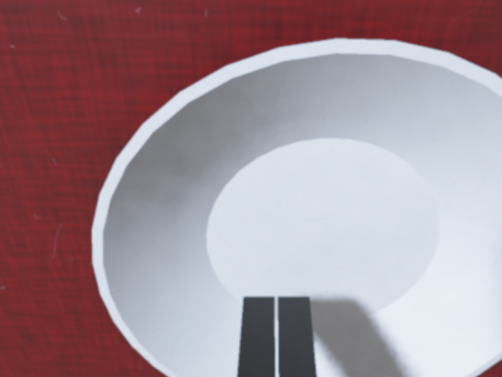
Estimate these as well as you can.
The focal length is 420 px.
Measured sideways from the fingers, the position of the surface at <406, 270> is 1.9 in to the right.
The left-right offset of the plate at pixel <342, 218> with respect to the end effector is 0.9 in to the right.
With respect to the fingers, the surface at <369, 113> is located on the right.
Along the gripper's pointing direction, the plate at pixel <342, 218> lies ahead of the fingertips by 0.9 in.
To grasp the surface at <448, 185>, the jaws have to slide right.
